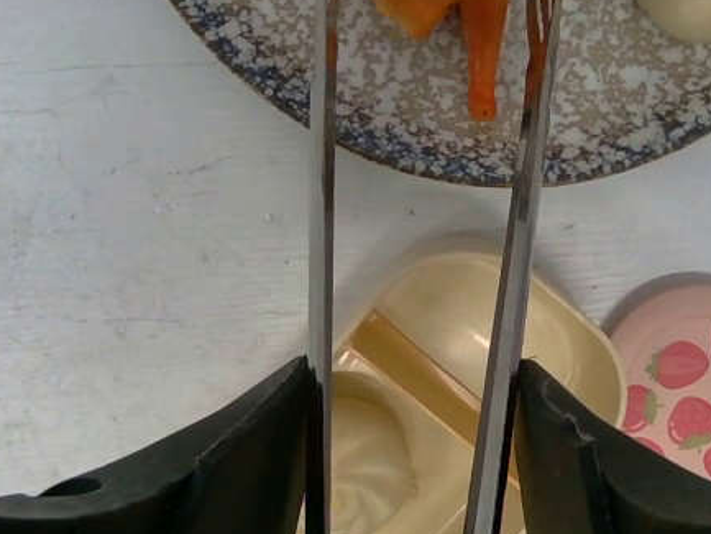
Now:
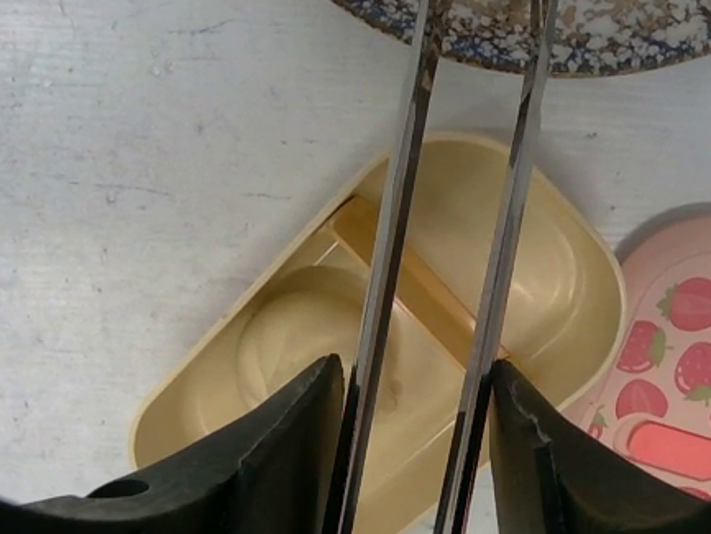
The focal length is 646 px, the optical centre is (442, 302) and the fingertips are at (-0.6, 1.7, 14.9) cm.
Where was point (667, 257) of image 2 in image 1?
[649, 327]
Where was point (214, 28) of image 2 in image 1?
[211, 166]
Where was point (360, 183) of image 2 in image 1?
[377, 304]
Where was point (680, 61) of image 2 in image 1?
[645, 163]
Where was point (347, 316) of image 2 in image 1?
[366, 416]
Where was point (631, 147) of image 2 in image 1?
[605, 232]
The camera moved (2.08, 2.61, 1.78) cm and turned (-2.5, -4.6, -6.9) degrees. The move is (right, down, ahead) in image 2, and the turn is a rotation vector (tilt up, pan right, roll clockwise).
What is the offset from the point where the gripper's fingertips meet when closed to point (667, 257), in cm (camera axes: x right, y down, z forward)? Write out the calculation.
In image 1: (649, 327)
Lens distortion: small
Corrected for the turn = (649, 327) rotated by (2.5, 4.6, 6.9) degrees = (704, 328)
Parallax in y = 328 - 257 = 71 px
Pixels from centre = 328 - 302 = 26 px
Depth = (focal length × move down - pixels from centre × move ahead) / parallax = (646 × 2.61 - 26 × 1.78) / 71 = (1686.06 - 46.28) / 71 = 1639.78 / 71 = 23.1 cm
Right of the camera = (x - centre x) × depth / focal length = (667 - 442) × 23.1 / 646 = 8.0 cm
Down from the camera = (y - centre y) × depth / focal length = (257 - 302) × 23.1 / 646 = -1.6 cm
Offset = (right, down, depth) - fingertips = (8.0, -1.6, 23.1) - (-0.6, 1.7, 14.9) = (8.6, -3.3, 8.2) cm
Between the fingers? no
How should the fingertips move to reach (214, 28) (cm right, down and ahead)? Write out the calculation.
In image 1: (211, 166)
Lens distortion: small
Corrected for the turn = (211, 166) rotated by (2.5, 4.6, 6.9) degrees = (285, 117)
Parallax in y = 117 - 28 = 89 px
Pixels from centre = 117 - 302 = -185 px
Depth = (focal length × move down - pixels from centre × move ahead) / parallax = (646 × 2.61 - (-185) × 1.78) / 89 = (1686.06 - (-329.3)) / 89 = 2015.36 / 89 = 22.6 cm
Right of the camera = (x - centre x) × depth / focal length = (214 - 442) × 22.6 / 646 = -8.0 cm
Down from the camera = (y - centre y) × depth / focal length = (28 - 302) × 22.6 / 646 = -9.6 cm
Offset = (right, down, depth) - fingertips = (-8.0, -9.6, 22.6) - (-0.6, 1.7, 14.9) = (-7.4, -11.3, 7.7) cm
Between the fingers? no
